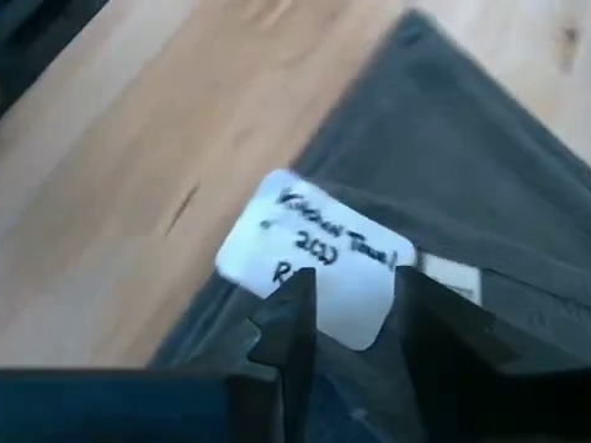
is pixel (511, 49) more distant from the lens than the label seen at (344, 289)
Yes or no? -> yes
I want to know how far pixel (86, 126) is from the camera. -> The depth is 12.7 centimetres.
Does pixel (381, 62) fall at a range of less than 8 centimetres from the camera? Yes or no? -> no
Find the depth of pixel (376, 405). -> Roughly 13.3 centimetres.
